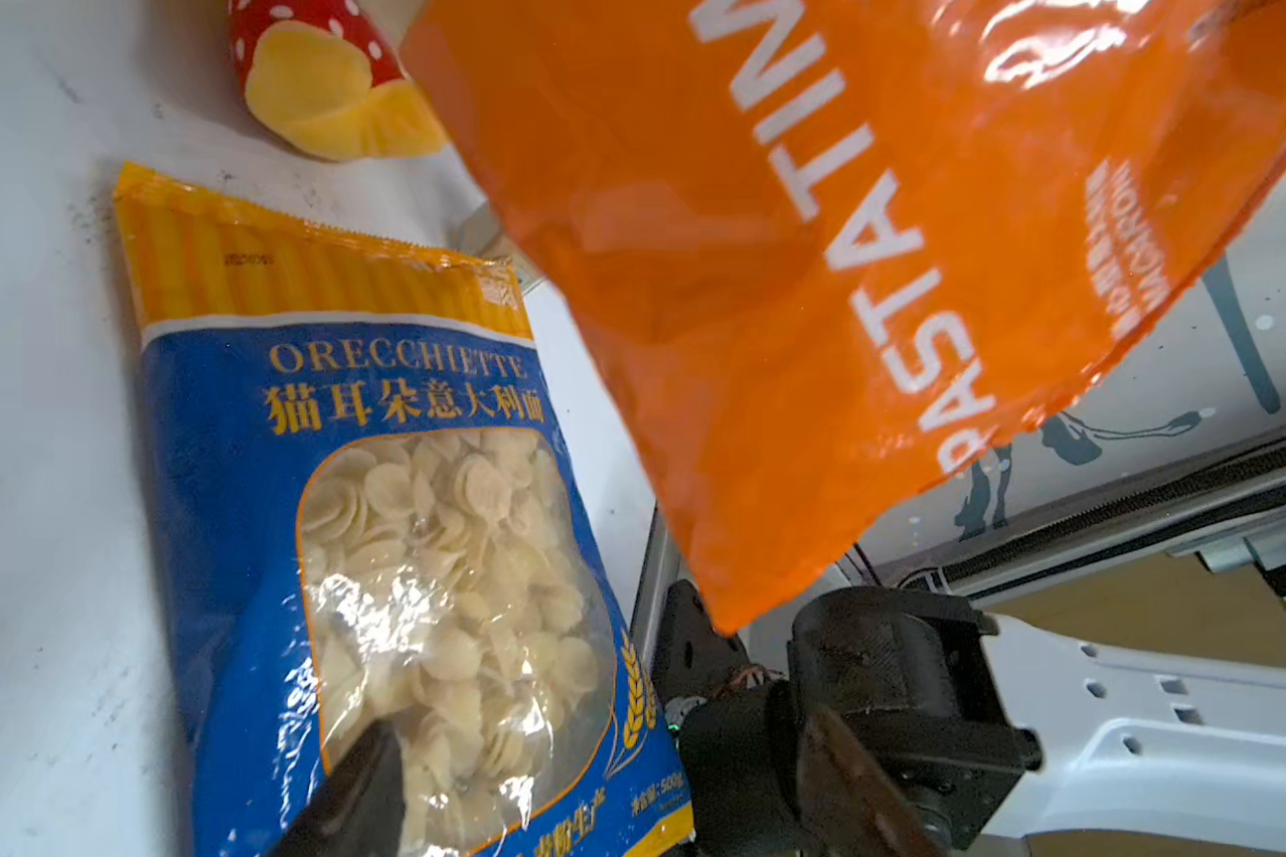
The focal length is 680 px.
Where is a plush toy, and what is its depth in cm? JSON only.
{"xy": [323, 86], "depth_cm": 28.2}
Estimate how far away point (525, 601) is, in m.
0.258
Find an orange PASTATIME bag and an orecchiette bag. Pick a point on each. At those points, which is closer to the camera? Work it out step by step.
Orange PASTATIME bag: pixel (879, 56), depth: about 9.4 cm
Orecchiette bag: pixel (376, 542), depth: about 22.1 cm
Depths: 9.4 < 22.1
Closer: orange PASTATIME bag
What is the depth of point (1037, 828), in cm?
23.3
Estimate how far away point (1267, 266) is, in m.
0.450
